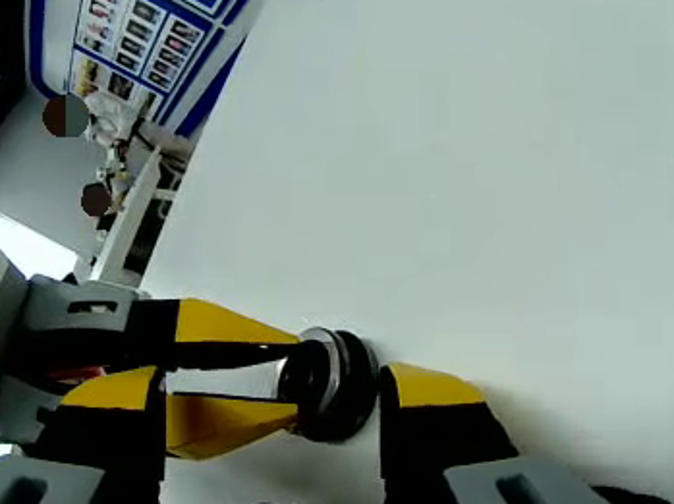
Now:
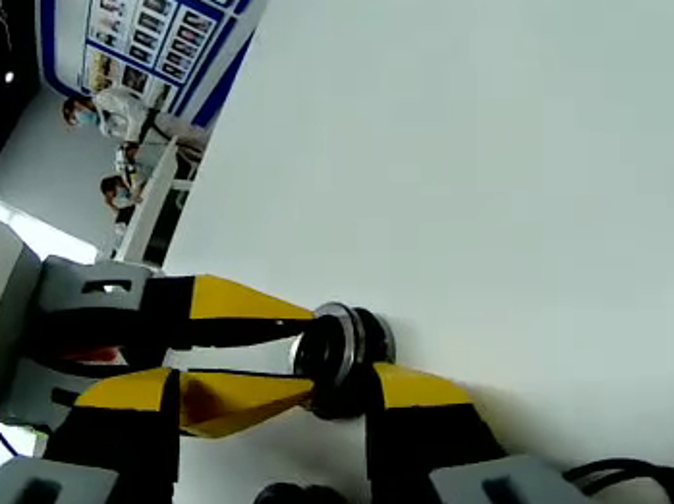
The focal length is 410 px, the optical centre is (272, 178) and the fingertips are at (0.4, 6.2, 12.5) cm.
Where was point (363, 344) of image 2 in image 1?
[349, 368]
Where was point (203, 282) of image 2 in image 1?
[189, 306]
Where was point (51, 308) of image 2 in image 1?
[36, 327]
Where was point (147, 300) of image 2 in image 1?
[133, 321]
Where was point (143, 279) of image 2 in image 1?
[129, 300]
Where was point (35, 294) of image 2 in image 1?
[21, 313]
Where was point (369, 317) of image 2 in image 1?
[355, 341]
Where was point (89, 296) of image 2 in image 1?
[75, 316]
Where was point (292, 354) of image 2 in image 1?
[276, 378]
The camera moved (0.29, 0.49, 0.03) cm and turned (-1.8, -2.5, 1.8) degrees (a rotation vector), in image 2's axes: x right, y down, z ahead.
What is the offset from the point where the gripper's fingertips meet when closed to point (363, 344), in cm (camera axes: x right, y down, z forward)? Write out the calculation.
Same point in image 1: (349, 368)
Lens distortion: too large to triangulate
Depth ≈ 12.6 cm
Right of the camera ≈ 3.0 cm
Down from the camera ≈ 5.5 cm
From the fingertips = (right, down, depth) - fingertips = (3.0, 5.5, 12.6) - (0.4, 6.2, 12.5) = (2.6, -0.7, 0.1) cm
Between the fingers? maybe
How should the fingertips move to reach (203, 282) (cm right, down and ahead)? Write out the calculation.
Same point in image 1: (189, 306)
Lens distortion: too large to triangulate
Depth ≈ 16.0 cm
Right of the camera ≈ -2.8 cm
Down from the camera ≈ 4.2 cm
From the fingertips = (right, down, depth) - fingertips = (-2.8, 4.2, 16.0) - (0.4, 6.2, 12.5) = (-3.2, -2.0, 3.5) cm
Between the fingers? no
